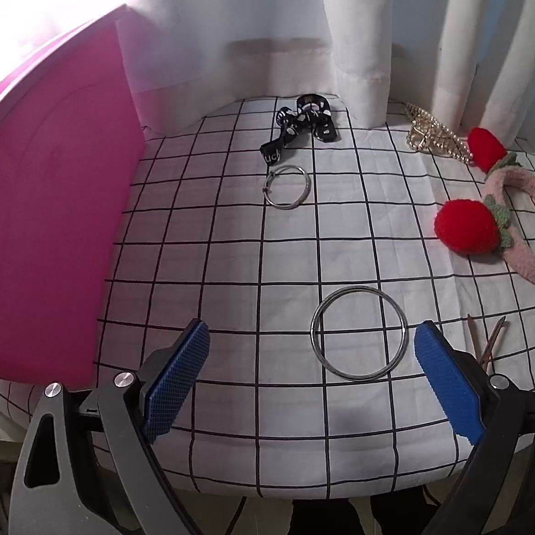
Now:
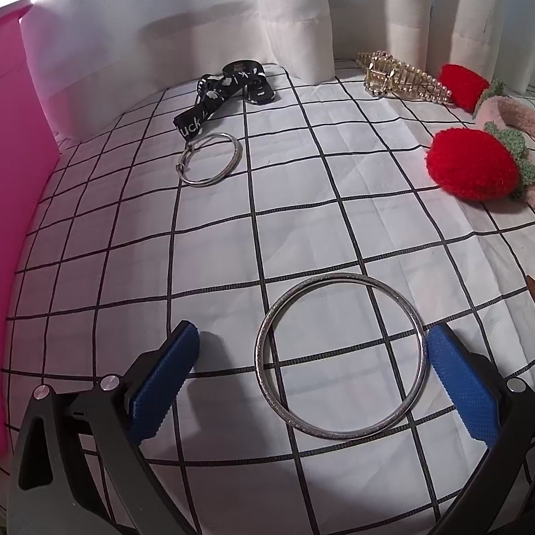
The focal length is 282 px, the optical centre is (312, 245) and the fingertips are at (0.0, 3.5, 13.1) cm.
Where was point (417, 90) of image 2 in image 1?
[447, 147]
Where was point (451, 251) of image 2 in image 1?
[435, 284]
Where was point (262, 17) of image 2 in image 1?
[334, 61]
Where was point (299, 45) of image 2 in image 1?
[362, 97]
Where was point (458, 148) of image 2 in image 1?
[456, 217]
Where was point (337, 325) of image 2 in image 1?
[359, 316]
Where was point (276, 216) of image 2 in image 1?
[332, 243]
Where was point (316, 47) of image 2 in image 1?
[375, 101]
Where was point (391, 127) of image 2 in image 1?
[419, 183]
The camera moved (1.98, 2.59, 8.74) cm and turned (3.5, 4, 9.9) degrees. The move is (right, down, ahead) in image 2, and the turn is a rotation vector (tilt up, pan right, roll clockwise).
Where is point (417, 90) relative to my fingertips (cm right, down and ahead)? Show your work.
Match in image 1: (447, 147)
Lens distortion: too large to triangulate
Depth ~ 22.7 cm
Right of the camera ~ 10.2 cm
Down from the camera ~ -14.9 cm
From the fingertips = (right, down, depth) - fingertips = (10.2, -14.9, 22.7) - (0.0, 3.5, 13.1) = (10.2, -18.4, 9.6) cm
Would closing now pinch that exact spot? no
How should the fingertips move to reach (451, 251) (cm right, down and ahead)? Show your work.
Match in image 1: (435, 284)
Lens distortion: too large to triangulate
Depth ~ 13.3 cm
Right of the camera ~ 7.2 cm
Down from the camera ~ 0.3 cm
From the fingertips = (right, down, depth) - fingertips = (7.2, 0.3, 13.3) - (0.0, 3.5, 13.1) = (7.2, -3.2, 0.2) cm
Would closing now pinch that exact spot? no
